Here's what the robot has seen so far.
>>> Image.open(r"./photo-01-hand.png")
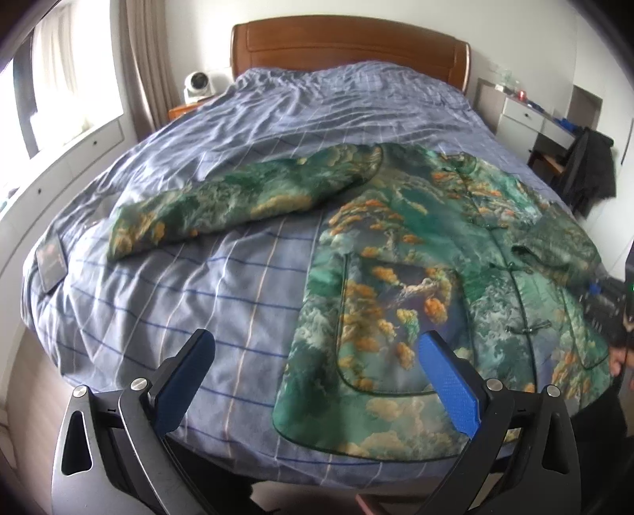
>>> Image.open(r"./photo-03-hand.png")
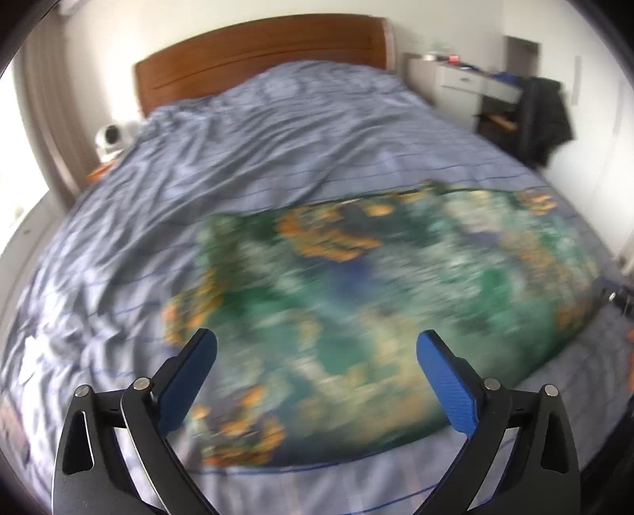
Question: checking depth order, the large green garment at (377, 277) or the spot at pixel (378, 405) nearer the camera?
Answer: The spot at pixel (378, 405).

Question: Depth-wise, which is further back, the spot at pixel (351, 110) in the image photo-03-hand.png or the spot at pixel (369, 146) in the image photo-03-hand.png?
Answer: The spot at pixel (351, 110) in the image photo-03-hand.png.

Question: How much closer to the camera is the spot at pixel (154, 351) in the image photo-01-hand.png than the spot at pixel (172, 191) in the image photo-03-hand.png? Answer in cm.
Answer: 25.2 centimetres.

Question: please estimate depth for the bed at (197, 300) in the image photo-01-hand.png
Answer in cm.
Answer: 26.2 centimetres.

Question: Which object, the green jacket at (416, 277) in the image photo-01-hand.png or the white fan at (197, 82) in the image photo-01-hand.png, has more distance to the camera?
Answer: The white fan.

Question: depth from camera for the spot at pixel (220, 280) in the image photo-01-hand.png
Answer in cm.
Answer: 27.7 centimetres.

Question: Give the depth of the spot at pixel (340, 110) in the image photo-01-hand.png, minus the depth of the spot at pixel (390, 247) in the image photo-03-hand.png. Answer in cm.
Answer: 58.0 centimetres.

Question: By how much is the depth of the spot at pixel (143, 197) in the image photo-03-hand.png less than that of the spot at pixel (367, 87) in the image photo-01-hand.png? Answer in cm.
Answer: 65.6 centimetres.

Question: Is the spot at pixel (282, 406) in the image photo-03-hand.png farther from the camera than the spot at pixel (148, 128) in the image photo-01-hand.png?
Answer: No.

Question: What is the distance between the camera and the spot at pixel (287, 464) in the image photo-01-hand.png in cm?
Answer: 17.3 centimetres.

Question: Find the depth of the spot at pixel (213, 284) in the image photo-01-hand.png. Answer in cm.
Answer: 27.5 centimetres.

